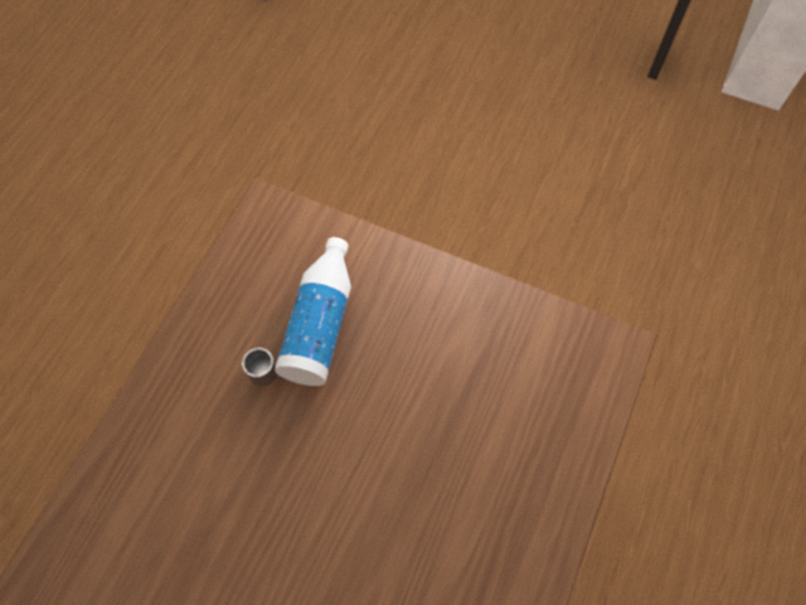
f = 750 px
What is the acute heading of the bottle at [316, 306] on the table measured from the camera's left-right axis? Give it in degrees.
78 deg
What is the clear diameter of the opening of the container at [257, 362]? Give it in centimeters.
4 cm
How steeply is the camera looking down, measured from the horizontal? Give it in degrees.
65 deg
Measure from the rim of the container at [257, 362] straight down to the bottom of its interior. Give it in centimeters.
3 cm
